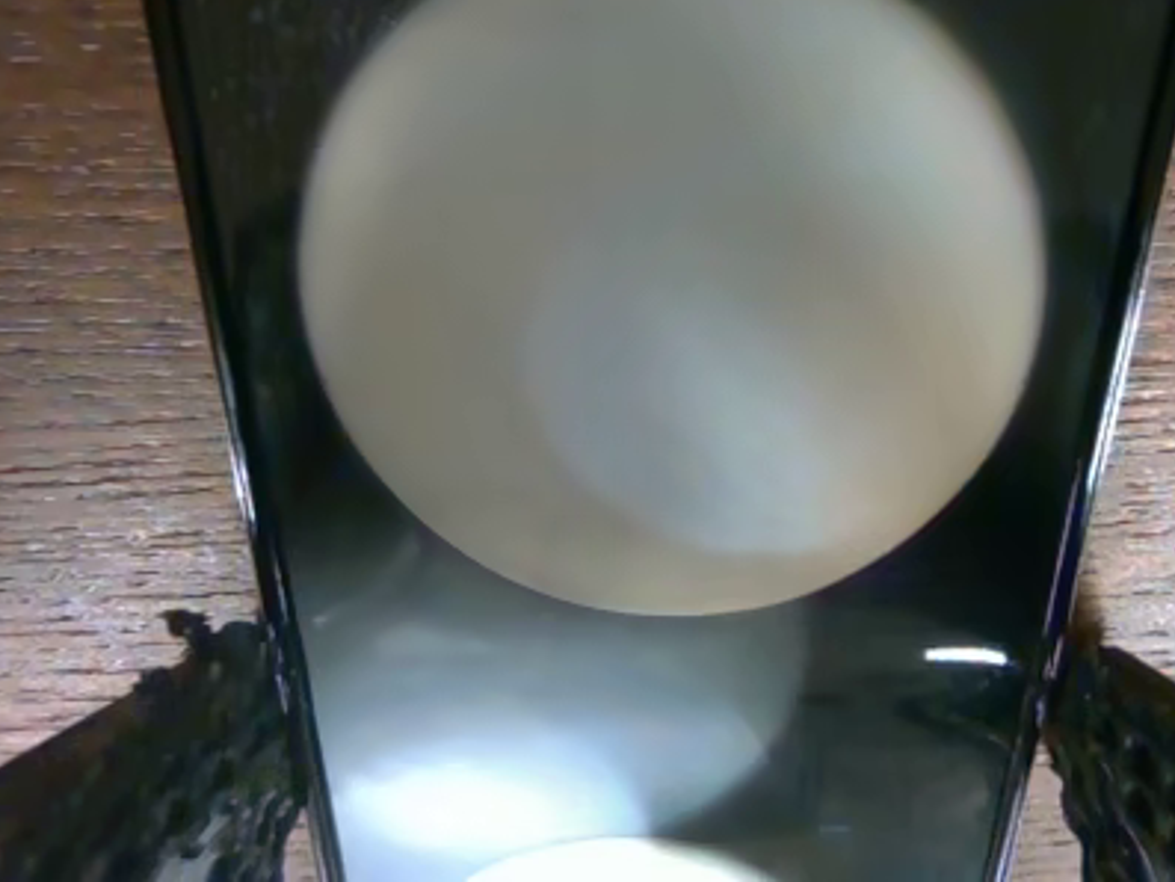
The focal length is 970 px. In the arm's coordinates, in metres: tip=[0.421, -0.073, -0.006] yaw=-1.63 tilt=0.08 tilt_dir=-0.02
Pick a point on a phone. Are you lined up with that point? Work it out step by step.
Phone: at (670, 261)
Going straight down, the gripper lands at: (690, 690)
Error right in the picture ≈ -0.002 m
Error up in the picture ≈ 0.046 m
Picture right, in the arm's axes = (cos(yaw), sin(yaw)) = (cos(-1.63), sin(-1.63)) = (-0.059, -0.998)
Picture up, in the arm's axes = (-sin(yaw), cos(yaw)) = (0.998, -0.059)
Move = error right * picture right + error up * picture up = -0.002 * (-0.059, -0.998) + 0.046 * (0.998, -0.059) = (0.046, -0.001) m
Target = tip + move = (0.421, -0.073) + (0.046, -0.001) = (0.467, -0.074) m
Length of the move = sqrt(0.046^2 + (-0.001)^2) = 0.046 m
Lined up (within 0.02 m)? 0.046 >= 0.02, so no
